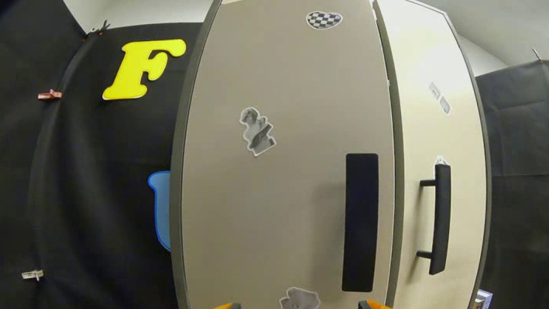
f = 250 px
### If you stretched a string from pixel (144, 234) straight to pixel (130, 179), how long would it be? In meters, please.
roughly 0.201m

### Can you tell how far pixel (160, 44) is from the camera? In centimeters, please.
Estimated at 82.6cm.

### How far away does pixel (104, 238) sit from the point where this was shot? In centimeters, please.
I'd estimate 62.3cm.

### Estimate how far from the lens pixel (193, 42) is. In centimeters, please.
87.2cm from the camera.

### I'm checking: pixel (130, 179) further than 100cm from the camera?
Nope

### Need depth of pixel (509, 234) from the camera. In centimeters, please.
That's 74.1cm.

